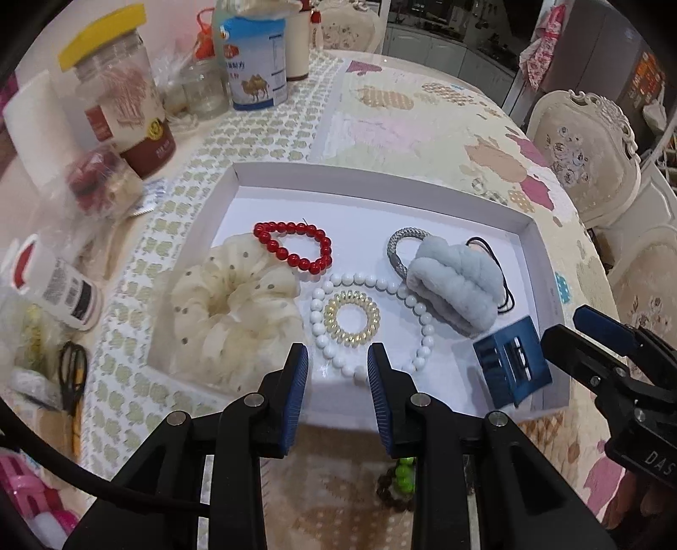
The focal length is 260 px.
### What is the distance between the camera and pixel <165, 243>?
22.0 centimeters

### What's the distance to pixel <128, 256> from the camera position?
21.1 centimeters

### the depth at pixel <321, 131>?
31.5 centimeters

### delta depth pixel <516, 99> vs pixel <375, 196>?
100.8 centimeters

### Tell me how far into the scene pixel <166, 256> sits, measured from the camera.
21.3 centimeters

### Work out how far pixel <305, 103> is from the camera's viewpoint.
35.4 centimeters

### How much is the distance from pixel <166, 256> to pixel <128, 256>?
5.7 centimeters

